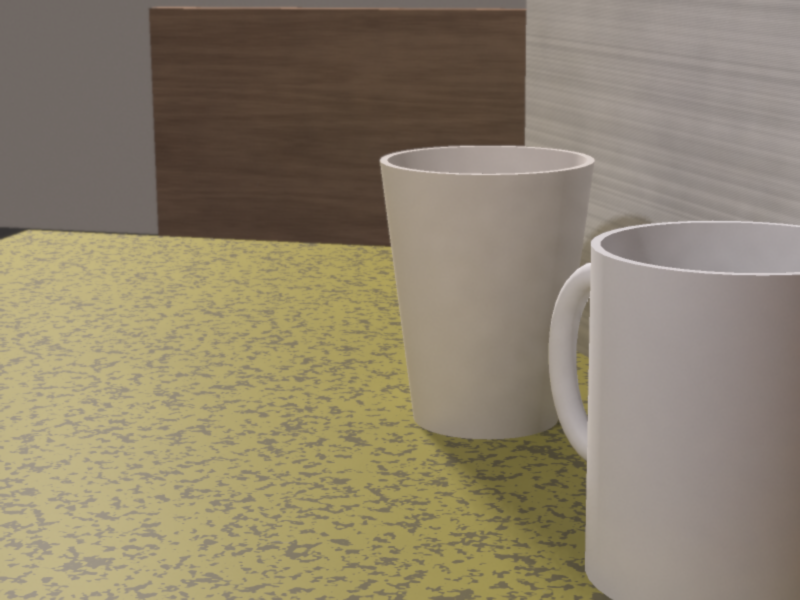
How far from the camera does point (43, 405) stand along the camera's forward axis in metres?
0.722

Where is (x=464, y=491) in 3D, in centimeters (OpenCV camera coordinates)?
(2.4, 7.2, 60.6)

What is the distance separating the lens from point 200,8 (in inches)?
53.00

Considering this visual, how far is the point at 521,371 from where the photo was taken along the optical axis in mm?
661

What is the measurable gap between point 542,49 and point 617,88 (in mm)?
87

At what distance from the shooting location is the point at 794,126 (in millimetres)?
606

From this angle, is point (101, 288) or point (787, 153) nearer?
point (787, 153)

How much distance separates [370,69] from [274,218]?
0.154 meters

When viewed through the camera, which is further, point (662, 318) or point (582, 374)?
point (582, 374)

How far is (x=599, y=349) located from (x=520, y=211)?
14.7 cm

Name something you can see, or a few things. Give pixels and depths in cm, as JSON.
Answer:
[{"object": "cup", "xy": [483, 279], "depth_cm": 64.5}]

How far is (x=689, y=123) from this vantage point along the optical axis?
0.682 metres

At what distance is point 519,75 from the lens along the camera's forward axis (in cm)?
128.4

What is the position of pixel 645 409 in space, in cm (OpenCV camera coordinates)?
(7.4, 3.3, 48.3)

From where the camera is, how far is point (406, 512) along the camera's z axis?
584 millimetres

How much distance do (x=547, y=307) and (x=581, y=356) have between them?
146mm

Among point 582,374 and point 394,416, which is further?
point 582,374

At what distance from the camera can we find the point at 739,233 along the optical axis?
0.545 m
